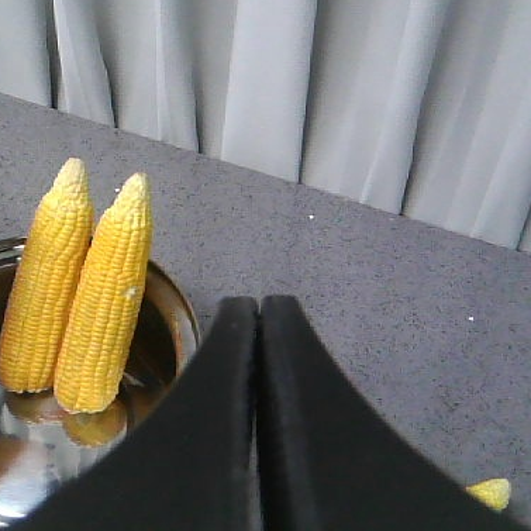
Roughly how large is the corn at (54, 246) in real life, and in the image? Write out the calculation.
Real span ≈ 17.6 cm
Edges: (17, 390), (78, 159)
Span in the image = sqrt((78 - 17)^2 + (390 - 159)^2) = 239 px
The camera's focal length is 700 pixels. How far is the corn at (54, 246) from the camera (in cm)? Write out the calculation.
Distance from the camera = focal length * real span / span in the image = 700 * 17.6 / 239 = 51.5 cm
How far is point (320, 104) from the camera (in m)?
0.758
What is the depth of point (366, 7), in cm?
67.5
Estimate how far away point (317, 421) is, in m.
0.078
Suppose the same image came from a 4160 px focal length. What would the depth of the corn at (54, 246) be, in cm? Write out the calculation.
Distance from the camera = focal length * real span / span in the image = 4160 * 17.6 / 239 = 306.3 cm
